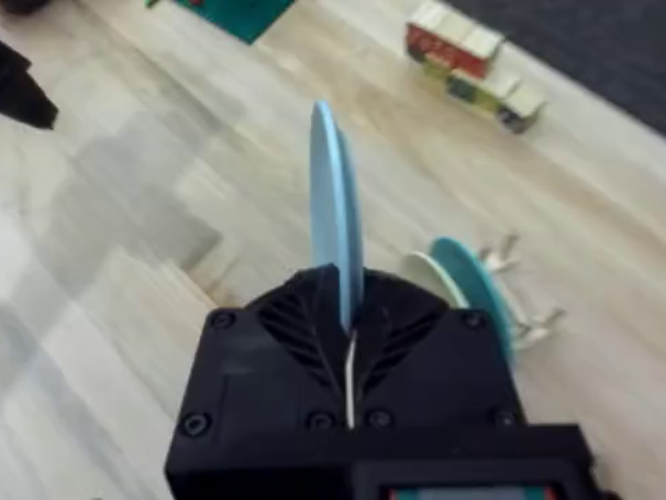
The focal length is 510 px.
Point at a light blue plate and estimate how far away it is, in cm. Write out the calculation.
Pixel: (464, 265)
Endpoints: (441, 238), (511, 334)
Size in the image = √((511 - 441)² + (334 - 238)²) = 119 px
True size ≈ 8.7 cm
Depth = focal length · true size / size in the image = 510 · 8.7 / 119 = 37.3 cm
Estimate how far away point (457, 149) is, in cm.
50.7
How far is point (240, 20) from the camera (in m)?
0.592
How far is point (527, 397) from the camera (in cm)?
41.6
